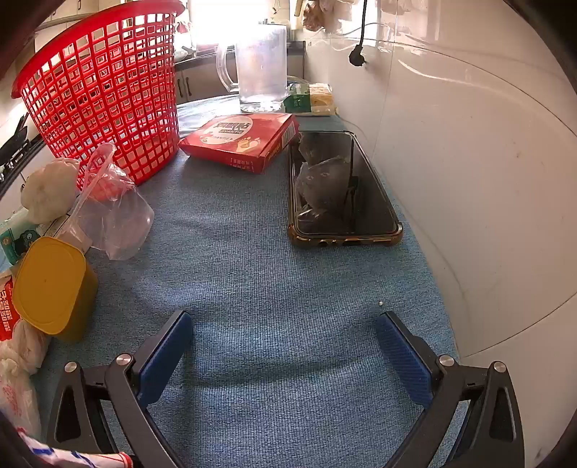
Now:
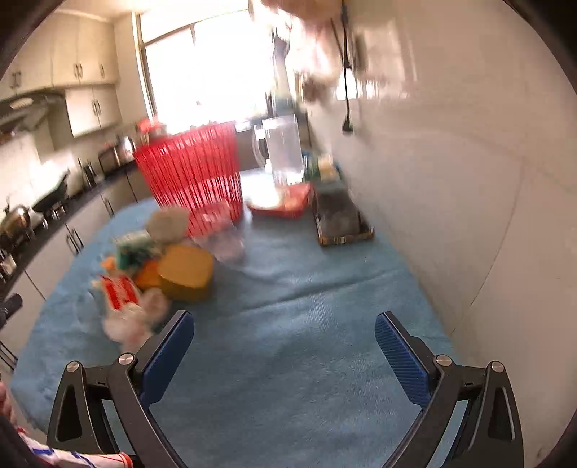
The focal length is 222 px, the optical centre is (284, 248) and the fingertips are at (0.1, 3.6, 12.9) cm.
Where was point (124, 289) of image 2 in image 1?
[7, 304]
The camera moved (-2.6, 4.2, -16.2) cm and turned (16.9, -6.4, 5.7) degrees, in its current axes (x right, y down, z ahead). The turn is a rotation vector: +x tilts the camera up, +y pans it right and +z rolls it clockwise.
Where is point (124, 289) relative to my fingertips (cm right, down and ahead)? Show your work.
Same point in image 1: (7, 304)
Lens distortion: too large to triangulate
Depth ≈ 23.3 cm
Right of the camera ≈ -21.2 cm
Down from the camera ≈ 5.3 cm
From the fingertips = (right, down, depth) - fingertips = (-21.2, 5.3, 23.3) - (0.1, 3.6, 12.9) = (-21.3, 1.7, 10.4) cm
Would the fingertips close on that exact spot? no
